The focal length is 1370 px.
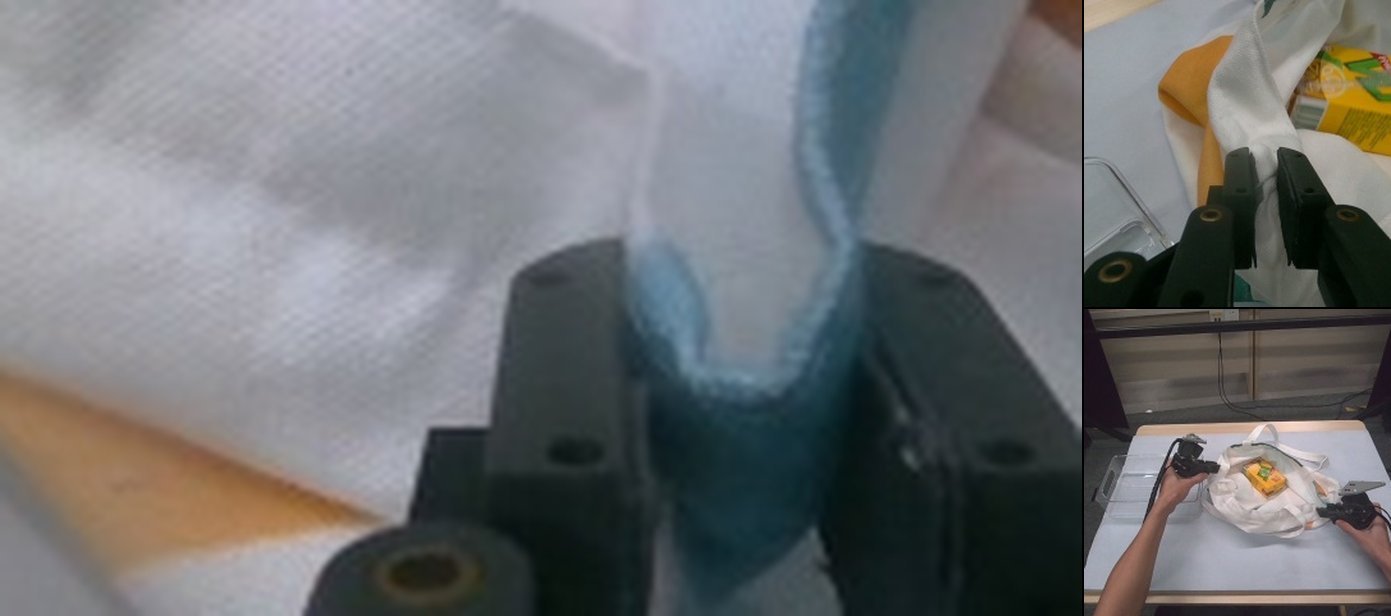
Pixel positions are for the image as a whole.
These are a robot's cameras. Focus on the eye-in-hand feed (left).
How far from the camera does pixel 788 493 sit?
9.4 centimetres

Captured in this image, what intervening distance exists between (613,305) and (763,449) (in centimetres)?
1.4

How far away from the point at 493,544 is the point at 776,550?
0.098ft

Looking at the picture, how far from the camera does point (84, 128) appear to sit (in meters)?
0.125

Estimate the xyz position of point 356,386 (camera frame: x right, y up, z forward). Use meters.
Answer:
(-0.015, -0.006, 0.113)

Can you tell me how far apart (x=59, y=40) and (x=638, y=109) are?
0.056 m

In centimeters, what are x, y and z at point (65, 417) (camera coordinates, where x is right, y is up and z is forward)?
(-4.3, -1.0, 12.7)

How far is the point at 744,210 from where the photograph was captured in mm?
95

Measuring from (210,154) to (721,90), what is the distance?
47 mm

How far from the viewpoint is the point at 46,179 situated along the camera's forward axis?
0.406 ft

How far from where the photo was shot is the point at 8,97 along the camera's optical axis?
12.8cm

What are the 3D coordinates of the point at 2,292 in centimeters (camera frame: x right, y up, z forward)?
(-4.7, 0.1, 12.2)

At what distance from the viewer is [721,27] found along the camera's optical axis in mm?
103

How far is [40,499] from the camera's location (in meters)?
0.123

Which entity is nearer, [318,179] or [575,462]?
[575,462]

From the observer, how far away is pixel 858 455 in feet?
0.297

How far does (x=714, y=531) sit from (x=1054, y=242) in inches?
2.70

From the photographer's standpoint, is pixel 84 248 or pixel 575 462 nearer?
pixel 575 462

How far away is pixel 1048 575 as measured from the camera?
0.077 meters

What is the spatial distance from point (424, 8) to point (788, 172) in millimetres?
41
